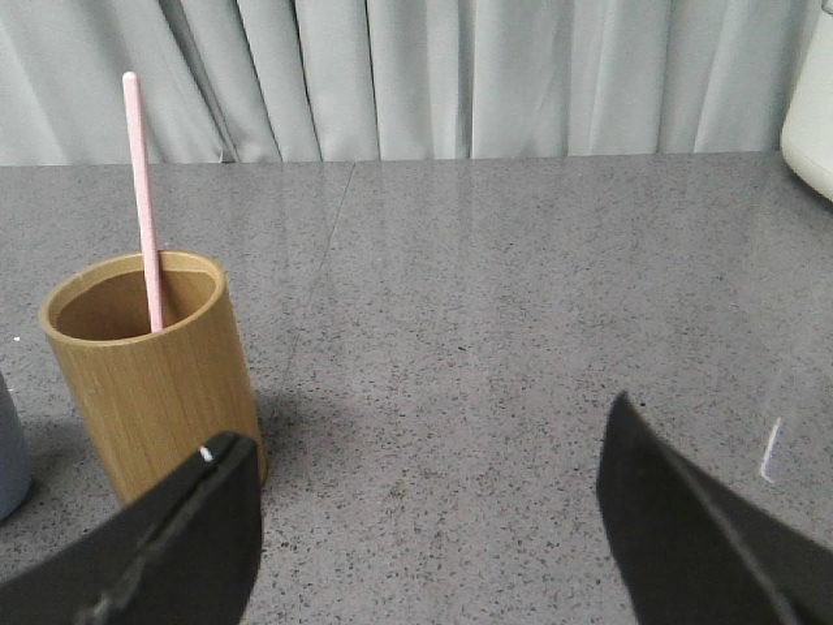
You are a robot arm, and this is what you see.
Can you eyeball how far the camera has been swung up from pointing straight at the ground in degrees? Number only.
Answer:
55
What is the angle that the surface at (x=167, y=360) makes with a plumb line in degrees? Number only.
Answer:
1
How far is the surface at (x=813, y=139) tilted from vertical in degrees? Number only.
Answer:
4
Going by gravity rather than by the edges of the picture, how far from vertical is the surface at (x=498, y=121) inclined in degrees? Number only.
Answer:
3
